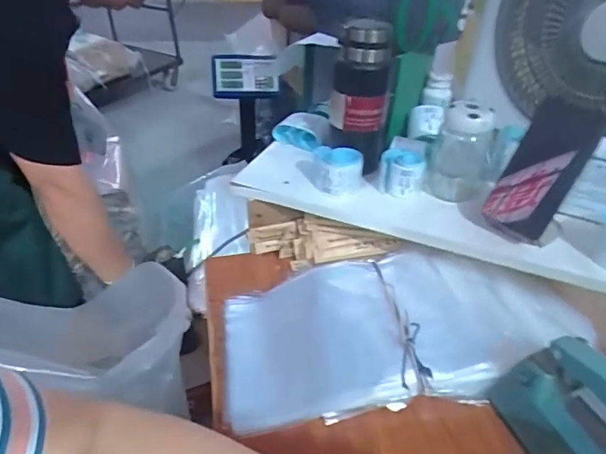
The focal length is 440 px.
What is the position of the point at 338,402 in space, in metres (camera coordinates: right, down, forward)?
(0.039, 0.192, 0.484)

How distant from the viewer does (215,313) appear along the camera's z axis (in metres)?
0.612

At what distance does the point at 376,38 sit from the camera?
0.558 meters

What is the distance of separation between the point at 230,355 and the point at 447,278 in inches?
12.05

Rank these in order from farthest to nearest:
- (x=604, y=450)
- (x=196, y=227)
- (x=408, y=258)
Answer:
(x=196, y=227), (x=408, y=258), (x=604, y=450)

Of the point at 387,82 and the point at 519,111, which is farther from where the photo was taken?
the point at 519,111

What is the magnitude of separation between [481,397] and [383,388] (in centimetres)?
12.6

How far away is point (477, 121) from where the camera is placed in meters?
0.559

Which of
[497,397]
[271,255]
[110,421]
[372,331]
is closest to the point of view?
[110,421]

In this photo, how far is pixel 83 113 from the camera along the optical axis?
88.5 cm

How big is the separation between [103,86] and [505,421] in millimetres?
2210

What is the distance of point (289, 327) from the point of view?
57.4 cm

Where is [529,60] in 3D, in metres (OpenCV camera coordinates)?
(0.355, -0.261, 0.689)

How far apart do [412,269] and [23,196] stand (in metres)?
0.722

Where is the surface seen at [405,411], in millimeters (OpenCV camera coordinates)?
(121, 217, 519)

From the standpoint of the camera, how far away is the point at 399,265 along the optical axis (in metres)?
0.614

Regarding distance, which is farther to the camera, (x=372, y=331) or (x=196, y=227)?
(x=196, y=227)

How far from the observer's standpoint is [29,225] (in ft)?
2.834

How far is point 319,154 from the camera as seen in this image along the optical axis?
64.9 cm

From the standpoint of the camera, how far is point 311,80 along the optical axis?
2.502ft

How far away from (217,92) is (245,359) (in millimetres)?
1078

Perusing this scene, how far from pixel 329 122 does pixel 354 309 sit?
0.296 meters

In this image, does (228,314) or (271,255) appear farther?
(271,255)
